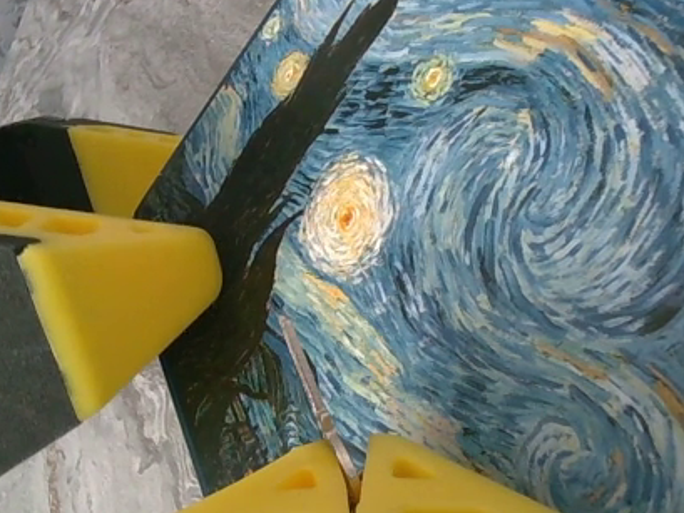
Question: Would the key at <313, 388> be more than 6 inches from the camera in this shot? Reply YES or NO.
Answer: NO

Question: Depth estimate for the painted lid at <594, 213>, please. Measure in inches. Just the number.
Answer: 3.4

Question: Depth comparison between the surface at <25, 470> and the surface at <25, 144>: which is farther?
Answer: surface at <25, 470>

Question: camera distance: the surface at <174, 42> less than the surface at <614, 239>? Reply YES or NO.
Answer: NO

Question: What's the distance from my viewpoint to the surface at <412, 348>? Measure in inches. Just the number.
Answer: 4.1

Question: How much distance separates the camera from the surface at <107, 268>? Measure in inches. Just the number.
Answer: 4.8

